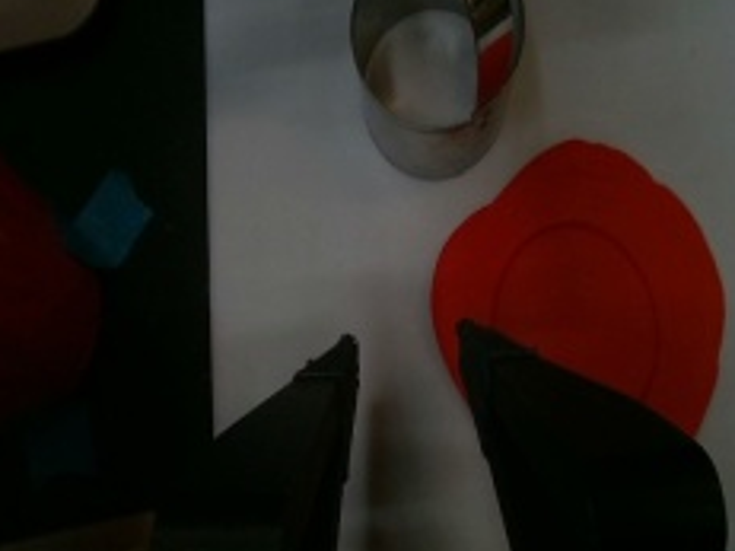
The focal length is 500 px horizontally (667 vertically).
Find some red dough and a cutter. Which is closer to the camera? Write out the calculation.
Red dough: pixel (580, 291), depth ≈ 16.9 cm
Cutter: pixel (437, 58), depth ≈ 19.2 cm
Depths: 16.9 < 19.2
Answer: red dough
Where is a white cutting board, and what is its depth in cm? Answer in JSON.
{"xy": [310, 211], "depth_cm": 18.6}
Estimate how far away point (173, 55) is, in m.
0.202
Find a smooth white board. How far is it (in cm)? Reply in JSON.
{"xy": [310, 243], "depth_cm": 18.4}
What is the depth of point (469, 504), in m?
0.164
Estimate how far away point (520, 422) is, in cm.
10.0
